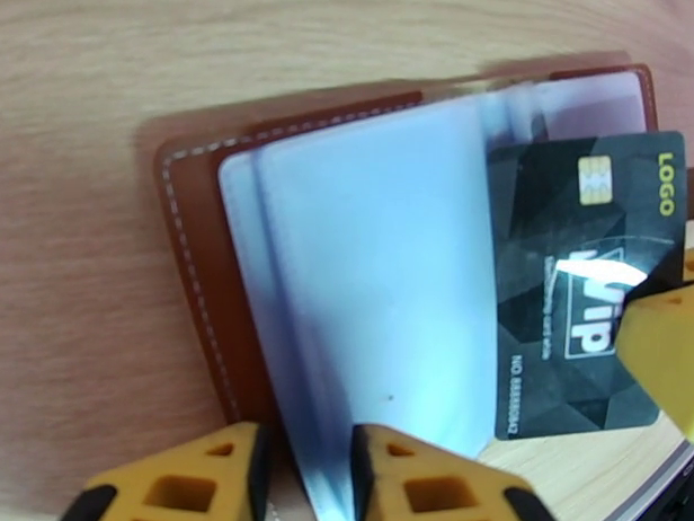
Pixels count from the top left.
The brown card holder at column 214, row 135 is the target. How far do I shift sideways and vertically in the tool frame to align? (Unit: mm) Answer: 18 mm to the left / 56 mm up
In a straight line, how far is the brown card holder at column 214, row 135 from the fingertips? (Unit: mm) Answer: approx. 65 mm
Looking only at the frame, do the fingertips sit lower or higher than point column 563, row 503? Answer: higher
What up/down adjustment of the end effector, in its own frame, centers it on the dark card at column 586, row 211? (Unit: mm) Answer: 39 mm up
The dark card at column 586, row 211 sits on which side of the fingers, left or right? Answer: right
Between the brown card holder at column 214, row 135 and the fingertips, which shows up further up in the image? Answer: the brown card holder at column 214, row 135
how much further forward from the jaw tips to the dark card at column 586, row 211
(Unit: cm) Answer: approx. 2.8 cm
